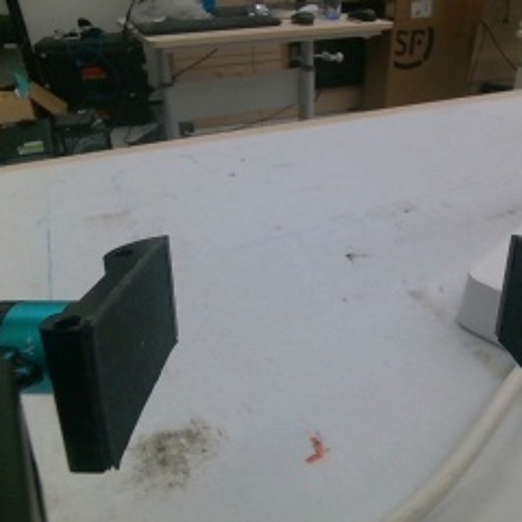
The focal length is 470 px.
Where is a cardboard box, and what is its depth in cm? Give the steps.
Position in the image: (418, 57)
Opposite edges: (368, 54), (470, 54)
Apparent size = 470 − 368 = 102 px
Actual size ≈ 57.3 cm
Distance = focal length × actual size / apparent size = 470 × 57.3 / 102 = 264.0 cm
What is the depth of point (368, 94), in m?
2.75
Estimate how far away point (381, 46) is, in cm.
253.9
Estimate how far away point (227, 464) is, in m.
0.17
